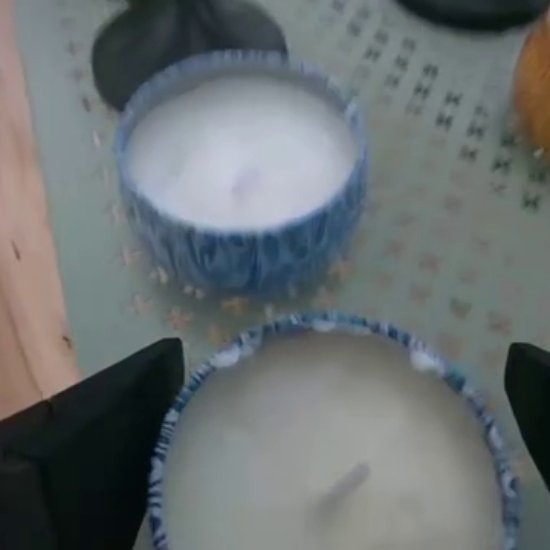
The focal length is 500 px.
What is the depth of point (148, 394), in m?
0.09
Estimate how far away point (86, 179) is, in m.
0.15
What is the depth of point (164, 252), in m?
0.12
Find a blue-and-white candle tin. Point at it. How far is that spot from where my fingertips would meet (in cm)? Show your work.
Where the fingertips would meet: at (348, 360), depth ≈ 10.9 cm
Blue-and-white candle tin: at (243, 139), depth ≈ 12.8 cm
Ahead = object depth - fingertip depth = 12.8 - 10.9 = 1.9 cm
Right of the fingertips ≈ -2.5 cm
Down from the fingertips ≈ -5.4 cm
Total distance = sqrt(ahead^2 + right^2 + down^2) = sqrt(1.9^2 + (-2.5)^2 + (-5.4)^2) = 6.2 cm
